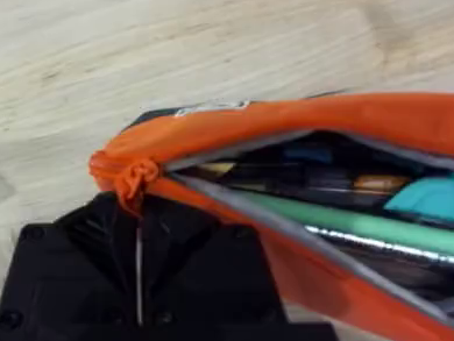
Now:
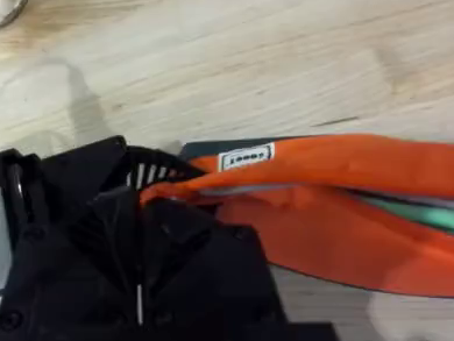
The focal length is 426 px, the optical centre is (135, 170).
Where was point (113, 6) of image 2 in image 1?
out of view
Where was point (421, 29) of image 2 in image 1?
out of view
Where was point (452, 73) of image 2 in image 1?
[452, 39]
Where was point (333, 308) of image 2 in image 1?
[314, 318]
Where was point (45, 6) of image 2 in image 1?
out of view
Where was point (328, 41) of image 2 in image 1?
out of view
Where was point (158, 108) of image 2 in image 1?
[103, 79]
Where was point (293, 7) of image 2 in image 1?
out of view
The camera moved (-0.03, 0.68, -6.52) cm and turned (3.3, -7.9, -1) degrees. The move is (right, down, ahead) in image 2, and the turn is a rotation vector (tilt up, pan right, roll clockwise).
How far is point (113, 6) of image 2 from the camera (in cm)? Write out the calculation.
Same point in image 1: out of view, so can't triangulate
Depth by eye ≈ 38.5 cm
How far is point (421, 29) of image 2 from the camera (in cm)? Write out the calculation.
Same point in image 1: out of view, so can't triangulate
Depth by eye ≈ 28.2 cm
